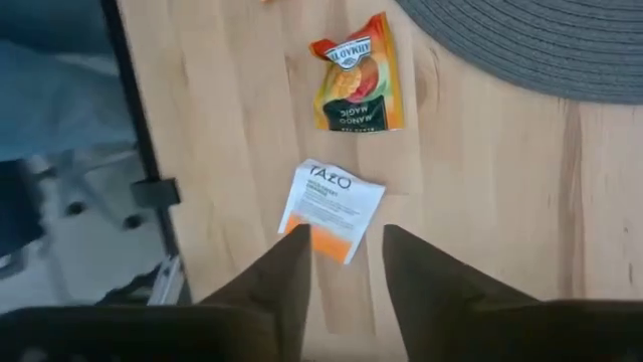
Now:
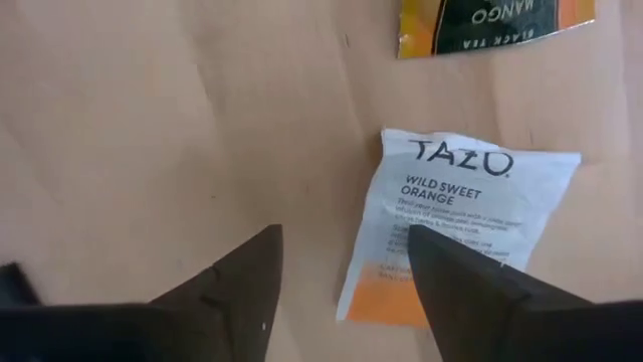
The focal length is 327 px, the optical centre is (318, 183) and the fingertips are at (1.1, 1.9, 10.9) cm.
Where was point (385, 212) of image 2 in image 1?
[300, 193]
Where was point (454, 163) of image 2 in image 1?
[326, 178]
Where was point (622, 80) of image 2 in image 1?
[418, 157]
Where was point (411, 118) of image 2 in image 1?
[319, 155]
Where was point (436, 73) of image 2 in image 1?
[331, 138]
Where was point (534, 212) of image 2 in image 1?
[365, 209]
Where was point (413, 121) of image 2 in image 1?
[320, 157]
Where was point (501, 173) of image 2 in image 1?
[345, 187]
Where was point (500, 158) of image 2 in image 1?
[345, 181]
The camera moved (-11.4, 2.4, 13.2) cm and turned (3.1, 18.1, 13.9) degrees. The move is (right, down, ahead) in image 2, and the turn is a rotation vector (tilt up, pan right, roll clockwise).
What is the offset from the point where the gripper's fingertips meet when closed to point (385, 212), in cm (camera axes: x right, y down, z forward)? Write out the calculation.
Same point in image 1: (300, 193)
Lens distortion: small
With the camera's turn undone = (300, 193) rotated by (-3.1, -18.1, -13.9) degrees = (197, 230)
Shift in x = 197 - 385 = -188 px
Pixels from centre = 197 - 318 = -121 px
Depth = (focal length * move right - pixels from centre * move ahead) / shift = (327 * (-11.4) - (-121) * 13.2) / (-188) = (-3727.8 - (-1597.2)) / (-188) = -2130.6 / (-188) = 11.3 cm
Right of the camera = (x - centre x) * depth / focal length = (385 - 318) * 11.3 / 327 = 2.3 cm
Down from the camera = (y - centre y) * depth / focal length = (212 - 183) * 11.3 / 327 = 1.0 cm
Offset = (right, down, depth) - fingertips = (2.3, 1.0, 11.3) - (1.1, 1.9, 10.9) = (1.2, -0.9, 0.4) cm
Would the fingertips close on that exact spot? maybe
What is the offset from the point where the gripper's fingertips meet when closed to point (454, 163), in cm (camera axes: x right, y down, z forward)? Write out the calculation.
Same point in image 1: (326, 178)
Lens distortion: small
With the camera's turn undone = (326, 178) rotated by (-3.1, -18.1, -13.9) degrees = (222, 207)
Shift in x = 222 - 454 = -232 px
Pixels from centre = 222 - 318 = -96 px
Depth = (focal length * move right - pixels from centre * move ahead) / shift = (327 * (-11.4) - (-96) * 13.2) / (-232) = (-3727.8 - (-1267.2)) / (-232) = -2460.6 / (-232) = 10.6 cm
Right of the camera = (x - centre x) * depth / focal length = (454 - 318) * 10.6 / 327 = 4.4 cm
Down from the camera = (y - centre y) * depth / focal length = (163 - 183) * 10.6 / 327 = -0.6 cm
Offset = (right, down, depth) - fingertips = (4.4, -0.6, 10.6) - (1.1, 1.9, 10.9) = (3.3, -2.5, -0.3) cm
Would the fingertips close on that exact spot? no
